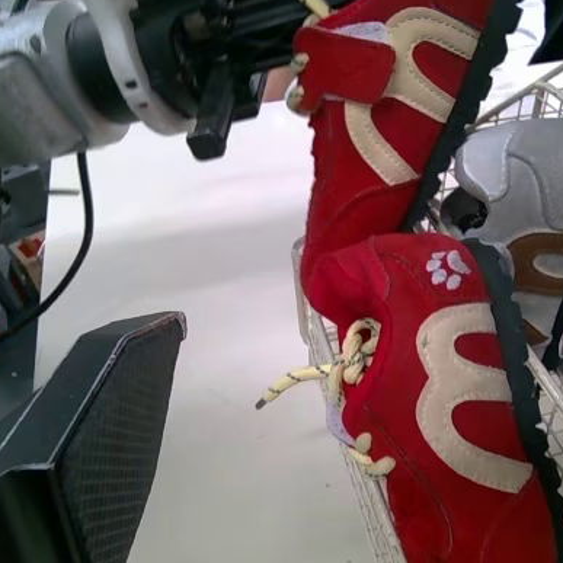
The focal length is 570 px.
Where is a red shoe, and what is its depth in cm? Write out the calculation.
Pixel: (393, 70)
Edge pixels: (300, 73), (454, 150)
Size in the image = √((454 − 300)² + (150 − 73)²) = 172 px
Physical size ≈ 6.2 cm
Depth = focal length × physical size ÷ size in the image = 570 × 6.2 ÷ 172 = 20.5 cm
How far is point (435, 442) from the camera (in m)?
0.18
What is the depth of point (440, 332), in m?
0.19
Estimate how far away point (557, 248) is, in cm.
21.8
